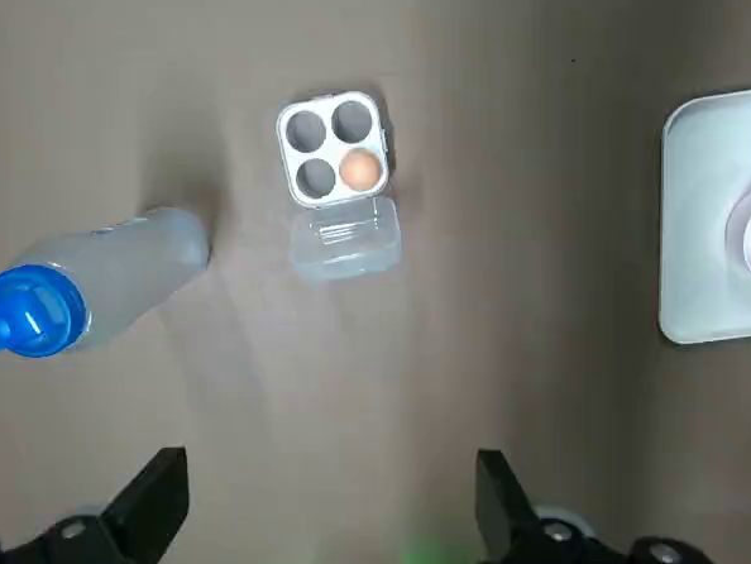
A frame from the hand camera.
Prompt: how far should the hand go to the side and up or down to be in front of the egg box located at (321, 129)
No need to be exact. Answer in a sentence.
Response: Move 4 cm to the left and 18 cm up to align with the egg box located at (321, 129).

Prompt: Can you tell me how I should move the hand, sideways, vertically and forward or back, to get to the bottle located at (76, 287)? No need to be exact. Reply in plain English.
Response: About 19 cm to the left, 3 cm up and 18 cm forward.

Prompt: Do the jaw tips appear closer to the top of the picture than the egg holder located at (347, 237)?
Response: No.

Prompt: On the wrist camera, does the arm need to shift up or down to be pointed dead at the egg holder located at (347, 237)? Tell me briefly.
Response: In the picture, up.

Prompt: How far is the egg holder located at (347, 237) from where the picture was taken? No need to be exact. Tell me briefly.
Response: Roughly 51 cm from the viewpoint.

